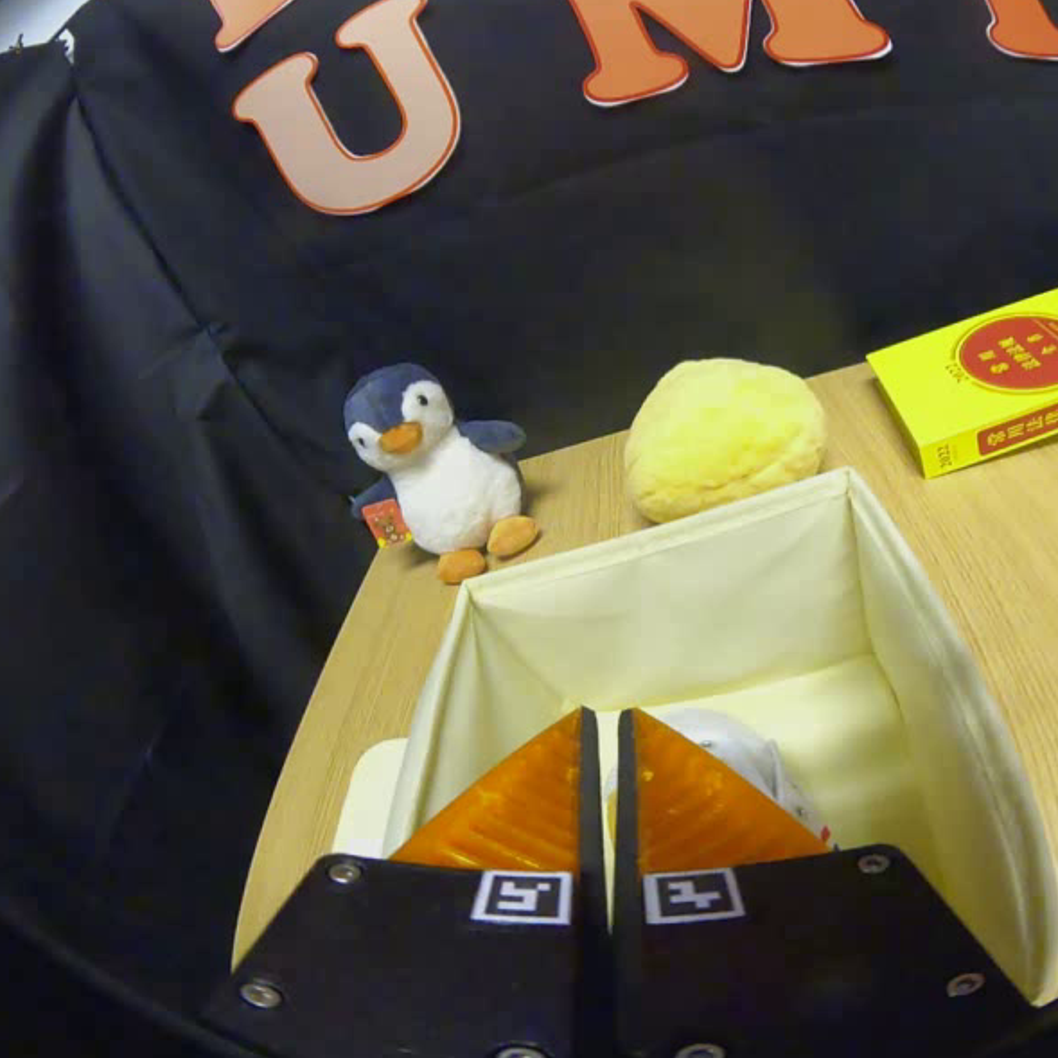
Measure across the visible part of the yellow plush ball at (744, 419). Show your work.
Physical size ~ 15.4 cm
Edges: (625, 458), (815, 397)
Apparent size = sqrt((815 - 625)**2 + (458 - 397)**2) = 200 px
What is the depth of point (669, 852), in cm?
8.0
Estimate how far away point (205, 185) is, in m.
0.62
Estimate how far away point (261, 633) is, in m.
0.82
